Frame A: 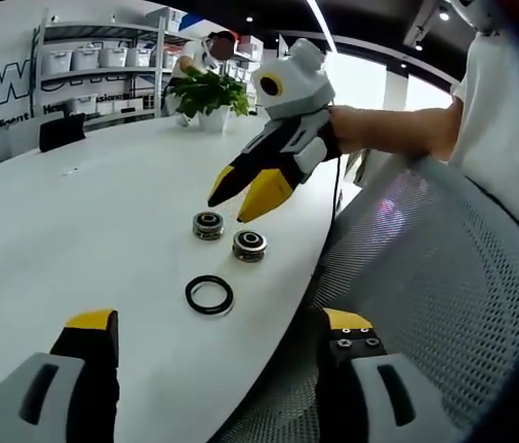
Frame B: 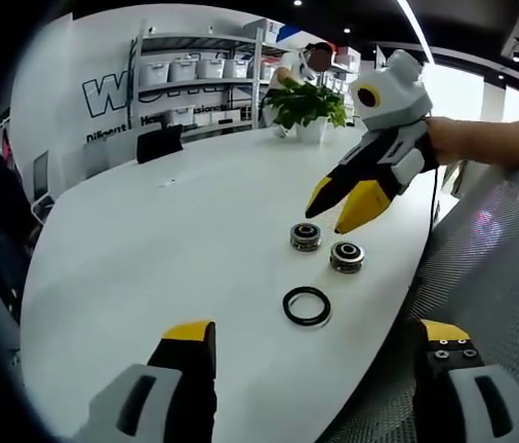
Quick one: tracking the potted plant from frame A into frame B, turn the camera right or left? right
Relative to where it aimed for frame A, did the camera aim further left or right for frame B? left
